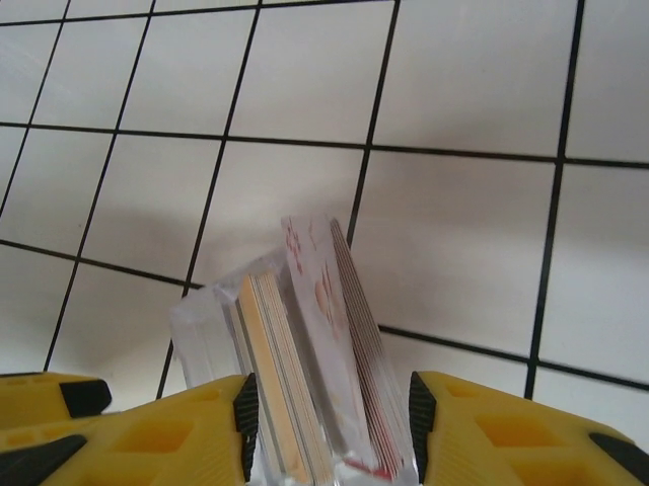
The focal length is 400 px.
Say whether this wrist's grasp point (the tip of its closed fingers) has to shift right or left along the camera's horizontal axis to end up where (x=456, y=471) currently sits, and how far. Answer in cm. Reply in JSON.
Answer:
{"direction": "right", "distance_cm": 1.8}

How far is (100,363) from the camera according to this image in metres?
0.264

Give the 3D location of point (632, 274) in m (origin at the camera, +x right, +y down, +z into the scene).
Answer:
(0.140, 0.013, 0.179)

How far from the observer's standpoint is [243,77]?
10.73 inches

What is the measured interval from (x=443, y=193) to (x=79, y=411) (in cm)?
22.1

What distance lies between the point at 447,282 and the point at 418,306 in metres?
0.019

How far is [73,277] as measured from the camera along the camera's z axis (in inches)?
11.35

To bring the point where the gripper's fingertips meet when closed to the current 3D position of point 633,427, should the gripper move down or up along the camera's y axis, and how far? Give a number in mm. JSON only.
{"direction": "down", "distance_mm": 42}

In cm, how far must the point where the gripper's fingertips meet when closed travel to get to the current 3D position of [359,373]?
4.5

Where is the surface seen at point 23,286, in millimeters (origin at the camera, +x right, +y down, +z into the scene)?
(-229, 30, 302)

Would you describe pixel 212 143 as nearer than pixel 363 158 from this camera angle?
No

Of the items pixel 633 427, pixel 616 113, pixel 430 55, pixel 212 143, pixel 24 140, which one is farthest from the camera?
pixel 24 140

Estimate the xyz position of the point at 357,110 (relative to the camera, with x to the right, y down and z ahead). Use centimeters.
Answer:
(2.0, -8.2, 24.0)

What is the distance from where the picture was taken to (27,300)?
0.976 feet

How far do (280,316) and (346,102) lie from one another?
145mm

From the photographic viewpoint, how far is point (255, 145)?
0.259 m

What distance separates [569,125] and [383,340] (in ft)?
0.474

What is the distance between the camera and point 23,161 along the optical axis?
0.331 meters

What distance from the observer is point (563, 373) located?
0.592 feet

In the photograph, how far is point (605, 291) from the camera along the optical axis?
0.182 metres

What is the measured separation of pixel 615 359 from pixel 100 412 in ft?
0.831

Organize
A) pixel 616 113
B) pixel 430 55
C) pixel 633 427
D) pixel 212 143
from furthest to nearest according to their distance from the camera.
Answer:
pixel 212 143, pixel 430 55, pixel 616 113, pixel 633 427

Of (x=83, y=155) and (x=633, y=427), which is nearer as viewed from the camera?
(x=633, y=427)

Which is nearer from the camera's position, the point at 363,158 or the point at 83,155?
the point at 363,158

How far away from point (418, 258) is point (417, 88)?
0.327 ft

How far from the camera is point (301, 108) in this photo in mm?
253

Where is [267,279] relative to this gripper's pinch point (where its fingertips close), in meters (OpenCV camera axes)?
(-0.026, -0.021, 0.075)
